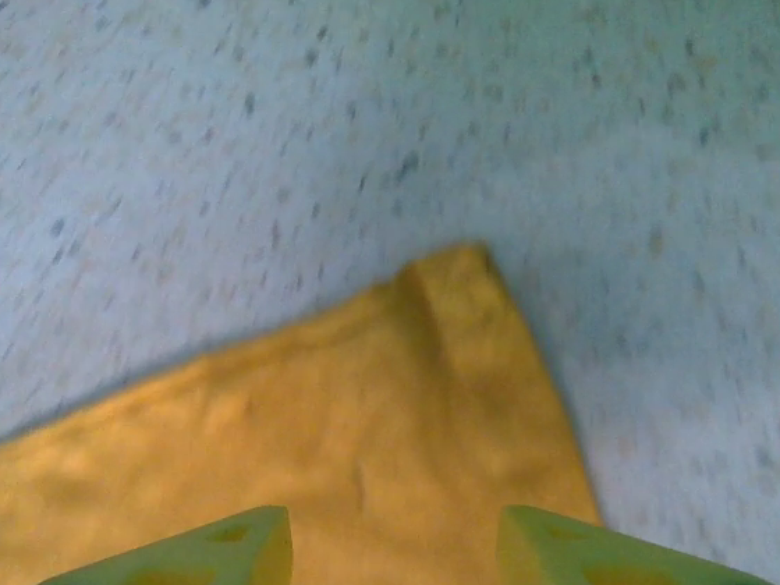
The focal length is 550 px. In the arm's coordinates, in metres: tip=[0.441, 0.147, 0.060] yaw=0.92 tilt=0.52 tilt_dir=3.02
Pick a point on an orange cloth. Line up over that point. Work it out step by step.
Orange cloth: pixel (400, 415)
Going straight down, the gripper lands at: (440, 469)
Offset right in the picture: about -0.010 m
Offset up in the picture: about 0.013 m
Picture right, in the arm's axes = (cos(yaw), sin(yaw)) = (cos(0.92), sin(0.92)) = (0.606, 0.796)
Picture up, in the arm's axes = (-sin(yaw), cos(yaw)) = (-0.796, 0.606)
Move = offset right * picture right + offset up * picture up = -0.010 * (0.606, 0.796) + 0.013 * (-0.796, 0.606) = (-0.016, 0.000) m
Target = tip + move = (0.441, 0.147) + (-0.016, 0.000) = (0.425, 0.147) m
Length of the move = sqrt((-0.016)^2 + 0.000^2) = 0.016 m
Lined up to begin with (within 0.02 m)? 0.016 < 0.02, so yes
